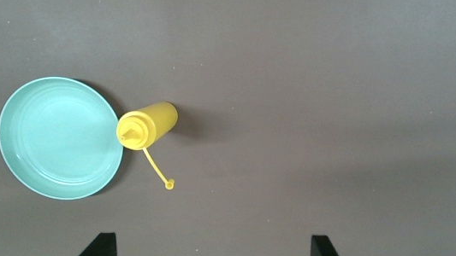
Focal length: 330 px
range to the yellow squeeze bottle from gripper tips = 24.4 cm.
